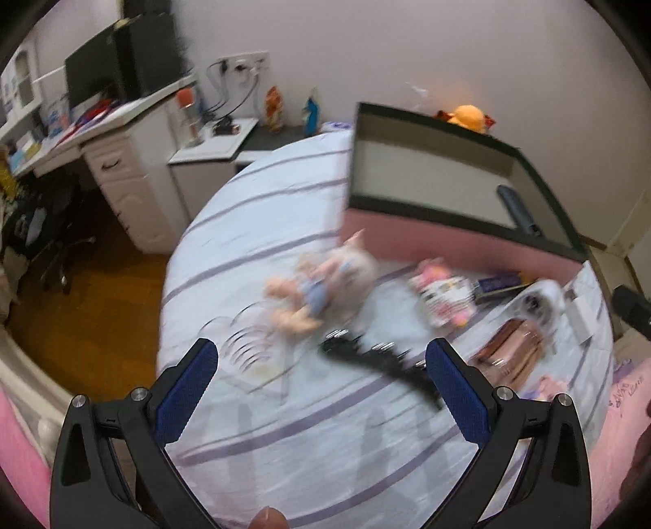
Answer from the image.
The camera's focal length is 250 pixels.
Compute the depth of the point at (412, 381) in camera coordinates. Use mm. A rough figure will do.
around 140 millimeters
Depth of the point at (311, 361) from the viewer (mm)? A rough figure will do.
around 155 millimeters
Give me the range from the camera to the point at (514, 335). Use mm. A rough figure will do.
around 130 millimeters
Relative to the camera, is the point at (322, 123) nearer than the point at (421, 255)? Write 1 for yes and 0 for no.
0
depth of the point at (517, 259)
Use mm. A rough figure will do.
around 174 millimeters
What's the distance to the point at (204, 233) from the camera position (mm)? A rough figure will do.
around 216 millimeters
